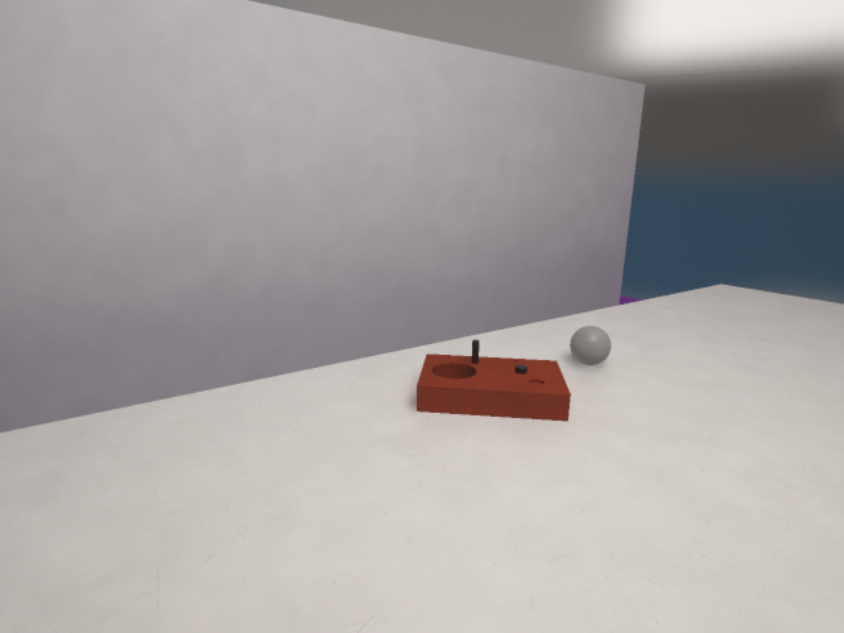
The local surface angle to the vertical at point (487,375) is 90 degrees.
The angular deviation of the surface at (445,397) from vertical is 0 degrees.
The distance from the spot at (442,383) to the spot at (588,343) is 25.2 centimeters.
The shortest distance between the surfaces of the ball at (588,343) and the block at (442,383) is 7.8 centimeters.
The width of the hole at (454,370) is 5.4 centimeters.
